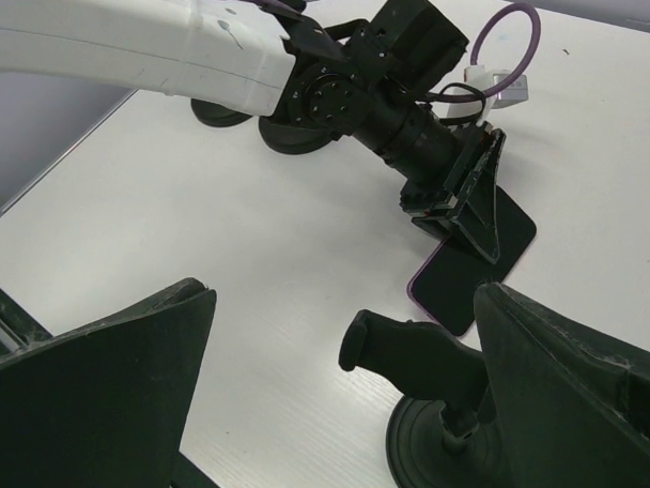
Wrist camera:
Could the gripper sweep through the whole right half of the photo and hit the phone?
yes
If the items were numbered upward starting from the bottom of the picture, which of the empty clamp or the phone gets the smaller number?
the empty clamp
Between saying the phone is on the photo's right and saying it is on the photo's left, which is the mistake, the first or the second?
the second
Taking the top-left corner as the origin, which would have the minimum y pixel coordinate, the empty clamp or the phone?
the phone
